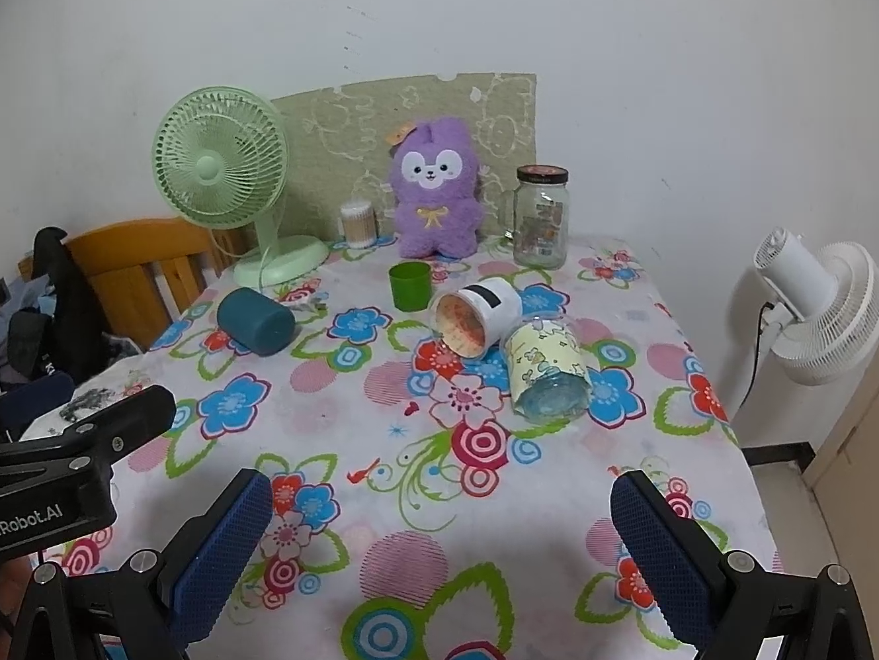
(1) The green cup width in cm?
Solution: 4.8 cm
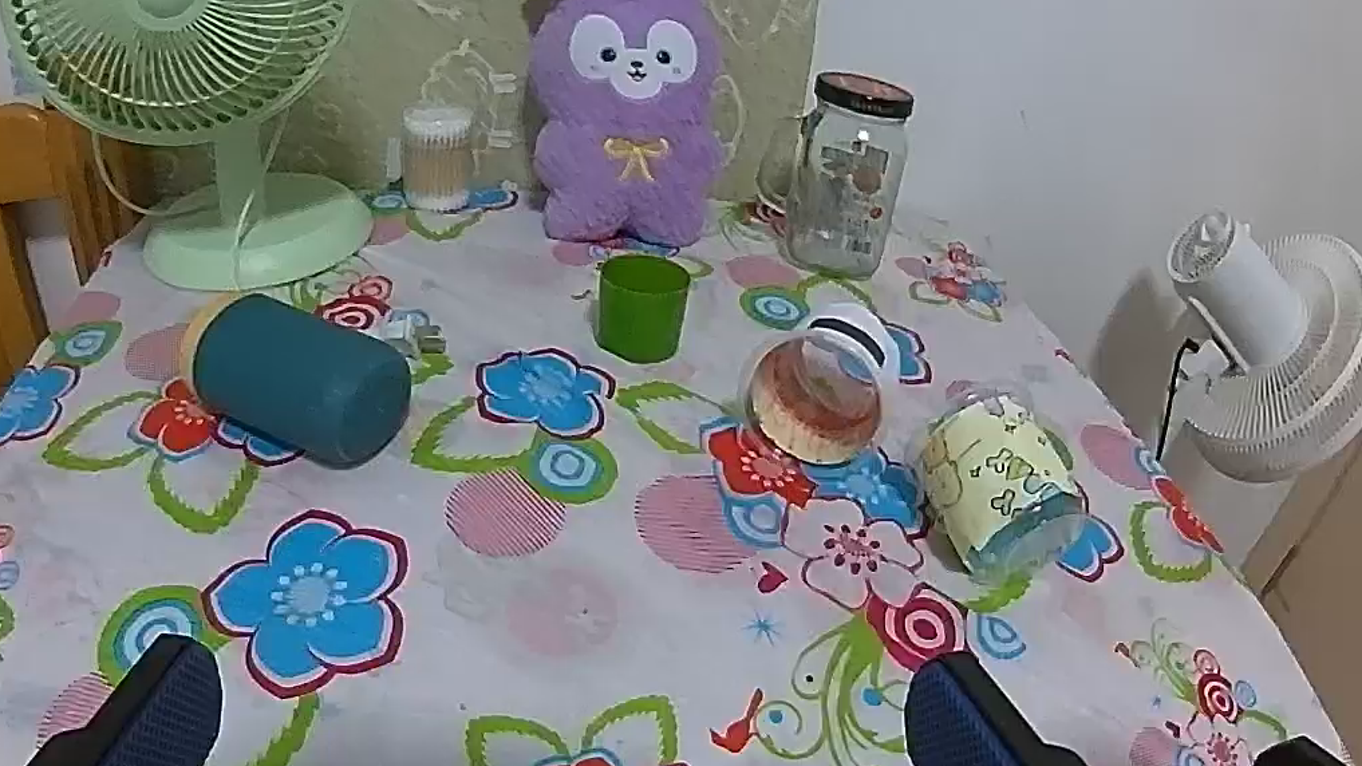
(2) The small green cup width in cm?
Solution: 4.8 cm
